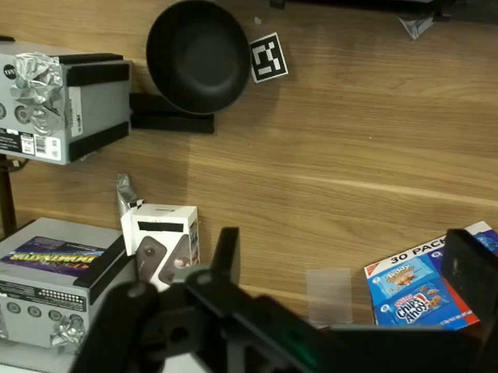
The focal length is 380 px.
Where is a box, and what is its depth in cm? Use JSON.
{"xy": [164, 244], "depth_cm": 75.5}
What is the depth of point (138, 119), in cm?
70.9
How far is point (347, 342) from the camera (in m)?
0.089
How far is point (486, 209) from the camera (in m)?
0.694
